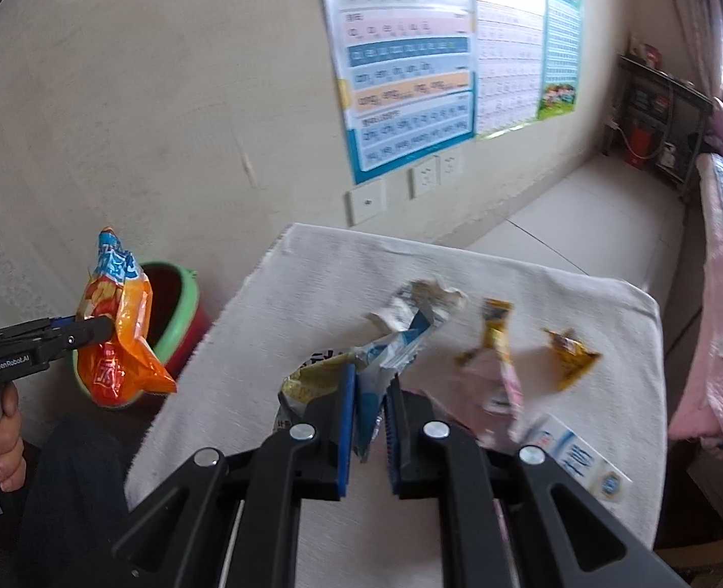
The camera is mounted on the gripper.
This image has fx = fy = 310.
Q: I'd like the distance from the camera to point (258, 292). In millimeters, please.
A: about 375 millimeters
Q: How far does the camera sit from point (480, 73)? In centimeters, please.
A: about 59.5 centimeters
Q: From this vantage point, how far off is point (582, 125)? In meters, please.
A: about 1.092 meters
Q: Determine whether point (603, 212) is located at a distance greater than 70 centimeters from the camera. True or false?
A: true
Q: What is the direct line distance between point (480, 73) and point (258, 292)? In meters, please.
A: about 0.727 meters
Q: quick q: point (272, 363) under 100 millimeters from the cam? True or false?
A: false
